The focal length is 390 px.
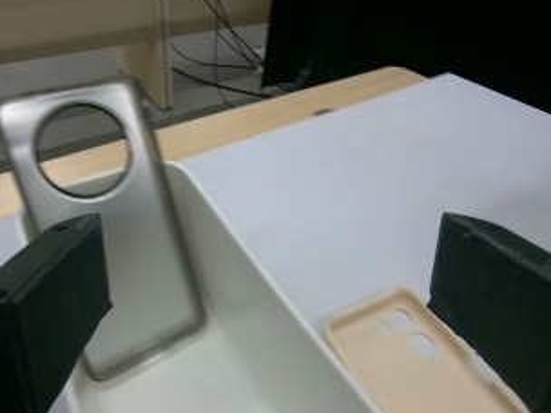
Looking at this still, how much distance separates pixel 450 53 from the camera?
1.194 m

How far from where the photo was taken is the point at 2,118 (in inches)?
7.16

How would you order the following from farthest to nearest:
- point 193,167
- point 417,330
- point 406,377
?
point 193,167 > point 417,330 > point 406,377

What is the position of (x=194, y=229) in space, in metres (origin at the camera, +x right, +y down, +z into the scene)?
(-0.050, 0.014, 0.241)

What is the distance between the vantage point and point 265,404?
22.8 centimetres

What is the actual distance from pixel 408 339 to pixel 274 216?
5.77 inches

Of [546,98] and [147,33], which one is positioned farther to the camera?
[147,33]

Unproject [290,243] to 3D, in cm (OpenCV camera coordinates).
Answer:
(1.2, 3.1, 33.5)

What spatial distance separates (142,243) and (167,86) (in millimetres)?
1675

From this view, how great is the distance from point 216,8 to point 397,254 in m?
1.586

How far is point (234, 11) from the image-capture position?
1.713 m

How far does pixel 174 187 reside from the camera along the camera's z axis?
246 mm

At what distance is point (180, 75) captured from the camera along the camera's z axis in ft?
6.858

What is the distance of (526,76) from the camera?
3.470 ft

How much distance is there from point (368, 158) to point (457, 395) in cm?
26.1

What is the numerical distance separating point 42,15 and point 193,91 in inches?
30.35

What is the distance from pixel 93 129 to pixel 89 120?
0.079 meters

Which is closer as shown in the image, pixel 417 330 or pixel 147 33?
pixel 417 330

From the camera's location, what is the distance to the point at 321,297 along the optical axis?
0.296 m

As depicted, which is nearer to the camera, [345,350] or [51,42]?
[345,350]

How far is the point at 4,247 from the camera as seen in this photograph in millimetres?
292

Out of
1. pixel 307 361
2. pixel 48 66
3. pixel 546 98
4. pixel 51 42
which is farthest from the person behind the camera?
pixel 48 66

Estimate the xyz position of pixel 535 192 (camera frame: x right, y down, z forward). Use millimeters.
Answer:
(268, -14, 432)
